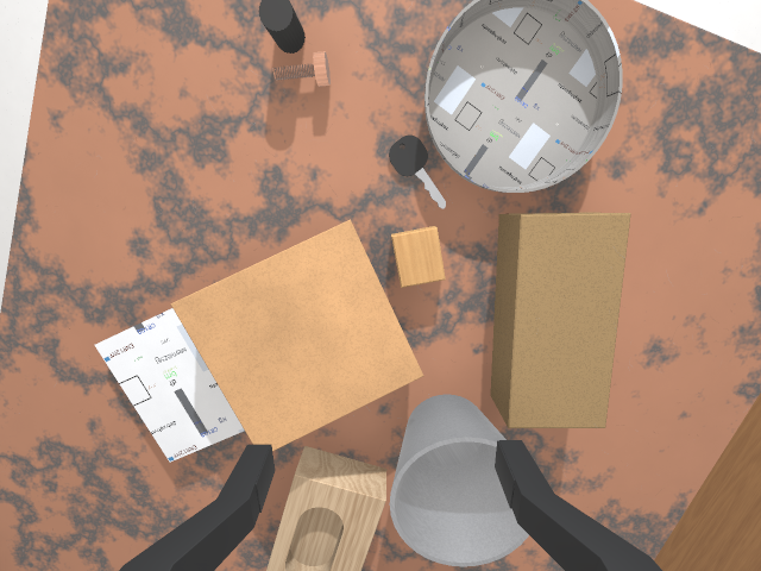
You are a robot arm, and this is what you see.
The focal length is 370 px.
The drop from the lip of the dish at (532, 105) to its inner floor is 2.0 centimeters.
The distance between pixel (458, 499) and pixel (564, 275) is 18.0 centimeters.
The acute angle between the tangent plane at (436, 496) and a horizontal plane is 79°.
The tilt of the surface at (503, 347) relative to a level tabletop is 90°.
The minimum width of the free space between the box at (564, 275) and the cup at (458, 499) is 0.6 centimeters.
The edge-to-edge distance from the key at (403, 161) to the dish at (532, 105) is 0.7 centimeters.
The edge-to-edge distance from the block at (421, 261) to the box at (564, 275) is 4.0 centimeters.
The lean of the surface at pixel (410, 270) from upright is 90°.
